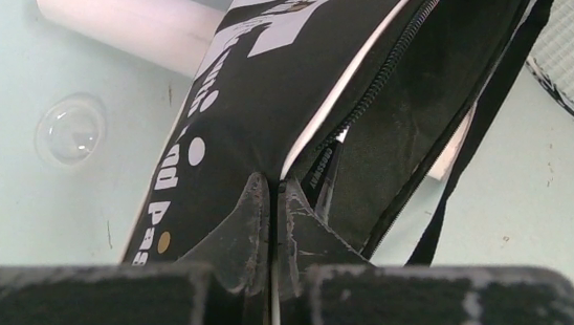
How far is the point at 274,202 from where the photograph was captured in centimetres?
12.1

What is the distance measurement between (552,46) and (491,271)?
1.398ft

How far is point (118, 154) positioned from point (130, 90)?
0.064 metres

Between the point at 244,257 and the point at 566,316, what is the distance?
0.057m

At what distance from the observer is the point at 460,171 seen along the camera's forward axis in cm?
37.8

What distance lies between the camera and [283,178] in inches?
5.23

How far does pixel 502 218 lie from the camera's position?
368mm

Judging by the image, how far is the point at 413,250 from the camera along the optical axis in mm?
373

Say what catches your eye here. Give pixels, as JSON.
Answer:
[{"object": "bag", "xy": [295, 78]}, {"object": "clear round cap", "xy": [70, 131]}]

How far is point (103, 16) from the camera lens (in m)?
0.383

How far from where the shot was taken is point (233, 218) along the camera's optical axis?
0.105 m

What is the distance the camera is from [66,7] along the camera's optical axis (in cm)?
39.2

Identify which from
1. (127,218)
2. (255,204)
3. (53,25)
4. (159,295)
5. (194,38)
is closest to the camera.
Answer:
(159,295)

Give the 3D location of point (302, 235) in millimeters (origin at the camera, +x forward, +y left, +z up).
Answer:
(95, -3, -15)

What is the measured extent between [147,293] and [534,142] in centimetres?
40.5

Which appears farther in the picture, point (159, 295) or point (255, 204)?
point (255, 204)

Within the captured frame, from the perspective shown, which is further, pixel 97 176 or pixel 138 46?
pixel 97 176

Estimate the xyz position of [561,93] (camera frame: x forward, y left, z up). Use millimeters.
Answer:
(378, -232, 58)
